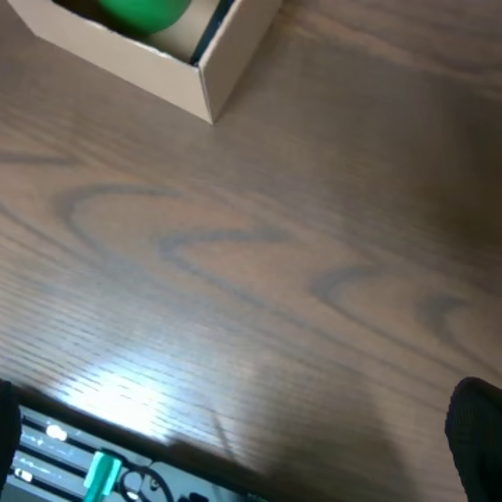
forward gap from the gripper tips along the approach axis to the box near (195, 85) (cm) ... 28.7
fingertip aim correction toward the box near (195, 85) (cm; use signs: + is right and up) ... (-2.8, 4.2)
